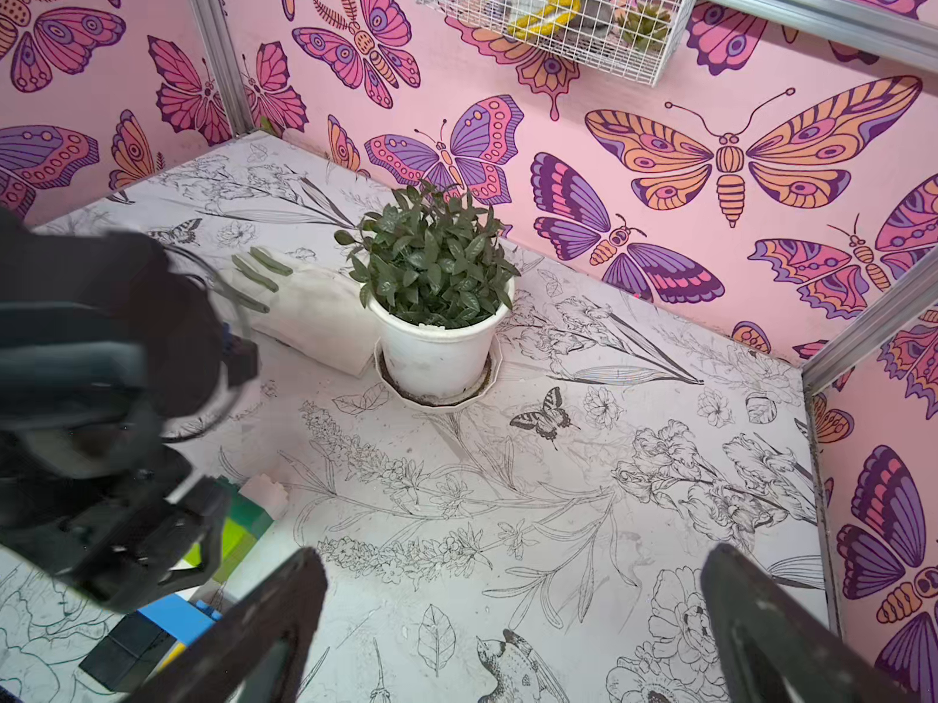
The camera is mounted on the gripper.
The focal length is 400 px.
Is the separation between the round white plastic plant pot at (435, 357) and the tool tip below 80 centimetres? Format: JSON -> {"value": true}
